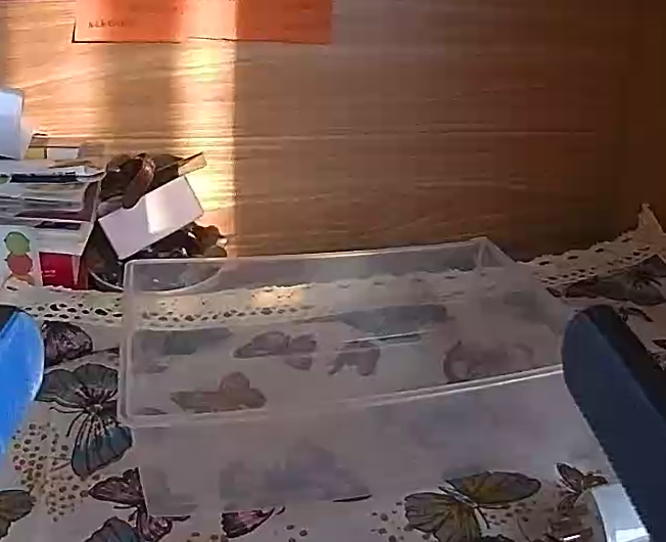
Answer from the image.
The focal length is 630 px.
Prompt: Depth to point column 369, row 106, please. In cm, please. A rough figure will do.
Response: 52cm

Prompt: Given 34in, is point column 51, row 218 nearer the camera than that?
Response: yes

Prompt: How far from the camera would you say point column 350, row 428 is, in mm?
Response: 289mm

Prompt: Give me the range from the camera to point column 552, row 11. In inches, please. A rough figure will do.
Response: 20in

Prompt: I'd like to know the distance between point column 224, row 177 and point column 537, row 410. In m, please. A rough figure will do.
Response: 0.31m

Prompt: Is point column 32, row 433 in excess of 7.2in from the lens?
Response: yes

